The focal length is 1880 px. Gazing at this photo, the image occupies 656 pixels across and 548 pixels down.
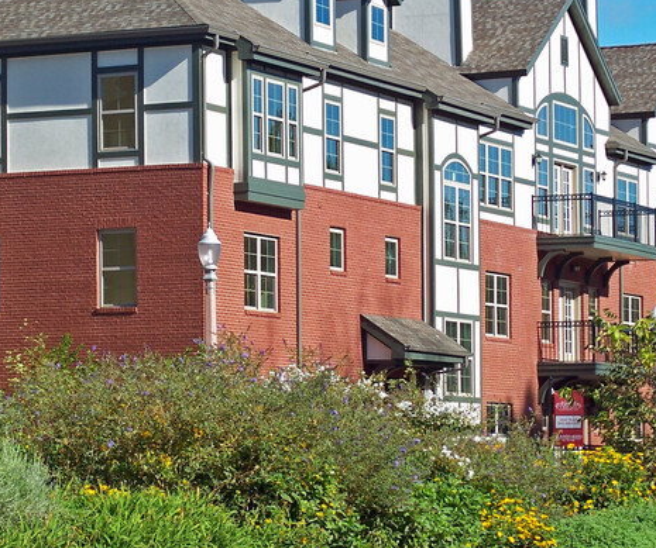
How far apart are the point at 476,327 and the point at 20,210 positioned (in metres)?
13.4

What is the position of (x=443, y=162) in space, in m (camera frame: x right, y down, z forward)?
(2.79, -2.69, 45.51)

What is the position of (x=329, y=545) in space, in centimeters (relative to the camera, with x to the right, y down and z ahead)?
(1, 259, 1809)

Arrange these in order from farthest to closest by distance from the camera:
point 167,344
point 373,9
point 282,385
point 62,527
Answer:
point 373,9, point 167,344, point 282,385, point 62,527

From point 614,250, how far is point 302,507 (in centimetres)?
3427

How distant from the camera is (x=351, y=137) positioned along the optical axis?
42.2 m

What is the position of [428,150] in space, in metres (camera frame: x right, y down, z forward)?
(2.37, -2.94, 44.67)

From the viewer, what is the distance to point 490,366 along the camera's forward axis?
4758 cm

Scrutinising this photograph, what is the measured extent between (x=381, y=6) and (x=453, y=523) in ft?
86.3

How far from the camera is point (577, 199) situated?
5151 cm

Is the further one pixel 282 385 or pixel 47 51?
pixel 47 51

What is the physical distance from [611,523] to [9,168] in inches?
792

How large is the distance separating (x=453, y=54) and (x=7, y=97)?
52.4 ft

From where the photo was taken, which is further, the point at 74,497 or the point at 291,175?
the point at 291,175

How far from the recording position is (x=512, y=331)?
48.9m

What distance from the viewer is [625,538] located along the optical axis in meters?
20.6

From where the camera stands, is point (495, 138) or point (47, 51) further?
point (495, 138)

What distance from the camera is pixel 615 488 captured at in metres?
24.9

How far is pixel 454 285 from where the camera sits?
45.7 metres

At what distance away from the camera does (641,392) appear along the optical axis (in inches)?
1274

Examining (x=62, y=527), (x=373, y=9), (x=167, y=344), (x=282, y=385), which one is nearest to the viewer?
(x=62, y=527)

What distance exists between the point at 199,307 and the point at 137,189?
269 centimetres

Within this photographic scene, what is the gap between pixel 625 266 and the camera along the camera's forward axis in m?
55.6
